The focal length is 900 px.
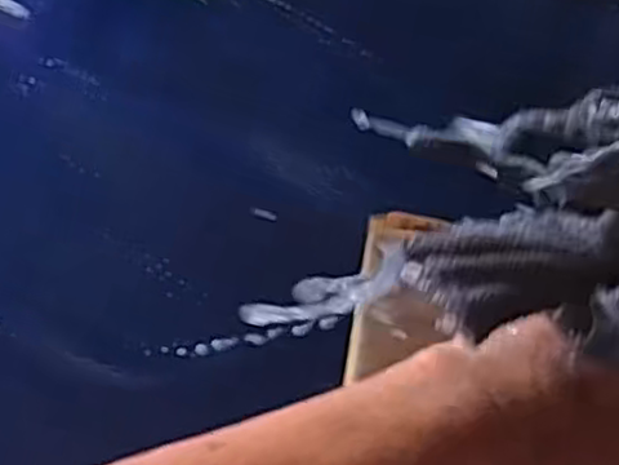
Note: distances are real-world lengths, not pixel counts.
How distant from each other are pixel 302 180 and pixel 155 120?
9.7cm

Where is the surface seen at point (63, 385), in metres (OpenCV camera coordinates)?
(-0.132, 0.082, 0.505)

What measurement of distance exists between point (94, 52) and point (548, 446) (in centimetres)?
35.1

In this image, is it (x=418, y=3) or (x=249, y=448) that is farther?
(x=418, y=3)

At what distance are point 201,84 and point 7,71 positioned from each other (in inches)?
4.38

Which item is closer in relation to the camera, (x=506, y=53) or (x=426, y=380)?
(x=426, y=380)

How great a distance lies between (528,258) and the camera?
294 mm

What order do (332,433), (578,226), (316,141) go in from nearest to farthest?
(578,226) → (332,433) → (316,141)

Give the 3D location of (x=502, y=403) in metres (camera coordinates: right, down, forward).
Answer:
(0.073, 0.065, 0.339)

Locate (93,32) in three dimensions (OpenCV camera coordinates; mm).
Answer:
(-127, -118, 547)

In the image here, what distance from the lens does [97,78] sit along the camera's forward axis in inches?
21.22

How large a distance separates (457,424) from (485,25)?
27.7cm

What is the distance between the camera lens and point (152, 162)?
0.51 metres

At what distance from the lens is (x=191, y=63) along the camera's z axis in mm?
536

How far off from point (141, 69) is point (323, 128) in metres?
0.12

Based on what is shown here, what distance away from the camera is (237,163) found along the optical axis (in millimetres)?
502

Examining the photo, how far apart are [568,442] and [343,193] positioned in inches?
7.47

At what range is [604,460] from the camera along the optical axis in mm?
350

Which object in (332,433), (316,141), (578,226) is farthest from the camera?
(316,141)

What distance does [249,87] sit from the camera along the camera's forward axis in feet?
1.71

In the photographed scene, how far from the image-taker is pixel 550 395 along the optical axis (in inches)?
13.48

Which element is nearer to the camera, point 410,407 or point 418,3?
point 410,407

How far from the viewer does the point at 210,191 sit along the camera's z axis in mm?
497
